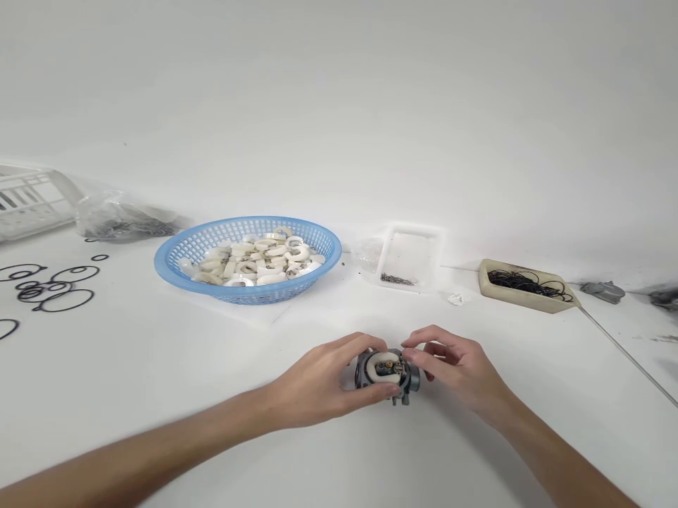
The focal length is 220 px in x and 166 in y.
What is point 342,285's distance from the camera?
0.448 m

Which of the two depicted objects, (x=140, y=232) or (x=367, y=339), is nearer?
(x=367, y=339)

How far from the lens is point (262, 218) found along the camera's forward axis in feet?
1.678

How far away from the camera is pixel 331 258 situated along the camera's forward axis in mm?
380

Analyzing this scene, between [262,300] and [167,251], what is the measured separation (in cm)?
17.4

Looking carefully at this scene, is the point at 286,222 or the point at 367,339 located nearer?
the point at 367,339

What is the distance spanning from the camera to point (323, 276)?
47.5 centimetres

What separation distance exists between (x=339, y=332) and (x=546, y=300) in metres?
0.413

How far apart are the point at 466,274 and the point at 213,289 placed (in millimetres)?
513

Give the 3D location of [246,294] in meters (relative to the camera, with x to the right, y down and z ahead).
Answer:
(-0.128, 0.075, 0.333)

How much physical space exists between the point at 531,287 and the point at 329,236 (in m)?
0.461

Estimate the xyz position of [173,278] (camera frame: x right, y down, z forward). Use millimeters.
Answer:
(-214, 43, 320)

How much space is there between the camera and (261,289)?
32.7cm

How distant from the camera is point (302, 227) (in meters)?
0.504

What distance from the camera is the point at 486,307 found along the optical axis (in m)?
0.407

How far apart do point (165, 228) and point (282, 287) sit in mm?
425

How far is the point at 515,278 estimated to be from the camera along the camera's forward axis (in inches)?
17.95

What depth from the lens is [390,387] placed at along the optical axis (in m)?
0.225

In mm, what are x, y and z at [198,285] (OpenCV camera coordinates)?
(-182, 54, 317)

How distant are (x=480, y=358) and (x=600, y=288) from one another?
51.4cm
